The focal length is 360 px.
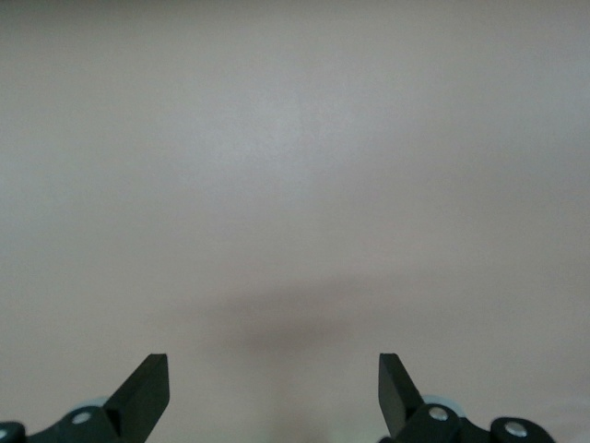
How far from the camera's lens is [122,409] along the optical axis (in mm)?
112

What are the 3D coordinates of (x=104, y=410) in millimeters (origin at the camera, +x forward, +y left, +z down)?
(111, 61, 58)

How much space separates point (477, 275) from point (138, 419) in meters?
0.605

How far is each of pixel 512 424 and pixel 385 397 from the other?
1.90 inches

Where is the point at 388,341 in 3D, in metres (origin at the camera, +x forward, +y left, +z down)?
(0.625, -0.159, 0.203)

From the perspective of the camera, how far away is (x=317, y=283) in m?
0.608

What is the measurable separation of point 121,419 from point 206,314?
1.699 feet

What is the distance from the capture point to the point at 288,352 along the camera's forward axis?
62.8cm

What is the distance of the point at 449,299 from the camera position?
0.613 m

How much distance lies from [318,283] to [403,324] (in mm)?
166

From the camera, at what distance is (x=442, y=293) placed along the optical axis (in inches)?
24.10

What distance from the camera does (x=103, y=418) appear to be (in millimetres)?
102

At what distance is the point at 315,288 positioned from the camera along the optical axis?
0.609 m

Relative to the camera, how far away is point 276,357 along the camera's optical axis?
0.629 m

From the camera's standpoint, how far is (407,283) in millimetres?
610

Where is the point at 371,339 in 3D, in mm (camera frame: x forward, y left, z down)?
(625, -130, 199)

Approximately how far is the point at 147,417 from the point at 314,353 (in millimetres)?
531
